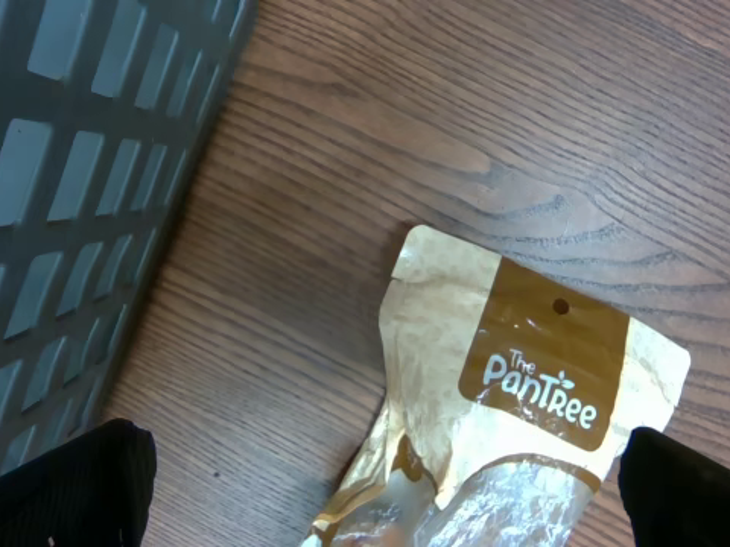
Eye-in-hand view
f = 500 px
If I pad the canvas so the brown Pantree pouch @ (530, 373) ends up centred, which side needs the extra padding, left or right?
right
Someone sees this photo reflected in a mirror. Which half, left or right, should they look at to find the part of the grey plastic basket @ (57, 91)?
right
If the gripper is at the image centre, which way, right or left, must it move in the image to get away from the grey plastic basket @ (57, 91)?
right
